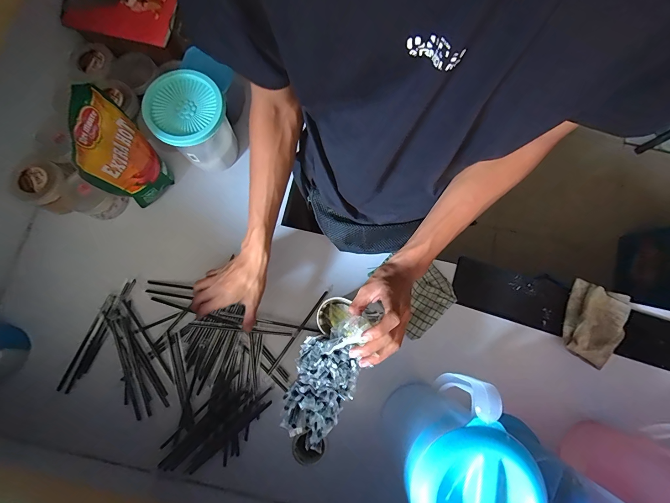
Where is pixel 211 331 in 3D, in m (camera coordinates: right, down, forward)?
(-0.236, 0.153, 0.585)

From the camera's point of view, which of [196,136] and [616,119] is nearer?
[616,119]

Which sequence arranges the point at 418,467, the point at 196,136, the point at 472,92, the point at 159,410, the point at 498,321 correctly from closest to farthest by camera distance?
the point at 472,92 < the point at 418,467 < the point at 196,136 < the point at 159,410 < the point at 498,321

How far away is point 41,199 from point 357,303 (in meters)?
0.62

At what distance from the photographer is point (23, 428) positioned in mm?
539

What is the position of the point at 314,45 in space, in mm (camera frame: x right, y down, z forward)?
(-17, -176, 260)

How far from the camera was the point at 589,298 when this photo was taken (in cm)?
59.7

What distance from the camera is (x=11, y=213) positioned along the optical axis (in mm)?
579

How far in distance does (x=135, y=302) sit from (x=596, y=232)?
1885mm

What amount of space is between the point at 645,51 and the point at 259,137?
40.1 cm

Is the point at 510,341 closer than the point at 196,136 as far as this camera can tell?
No

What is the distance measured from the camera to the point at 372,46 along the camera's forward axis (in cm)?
25.0

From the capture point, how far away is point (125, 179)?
0.54m

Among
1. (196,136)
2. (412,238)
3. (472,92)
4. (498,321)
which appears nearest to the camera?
(472,92)

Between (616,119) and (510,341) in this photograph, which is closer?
(616,119)

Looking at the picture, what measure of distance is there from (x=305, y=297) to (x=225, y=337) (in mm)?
169

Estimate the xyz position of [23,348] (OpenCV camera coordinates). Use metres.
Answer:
(-0.584, 0.182, 0.572)

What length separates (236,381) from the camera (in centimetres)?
57.1

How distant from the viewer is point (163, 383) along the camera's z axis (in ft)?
1.91

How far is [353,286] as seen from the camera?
631 millimetres

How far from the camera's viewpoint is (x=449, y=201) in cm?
43.6

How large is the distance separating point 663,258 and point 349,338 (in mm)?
1663

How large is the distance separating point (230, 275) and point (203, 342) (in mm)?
180
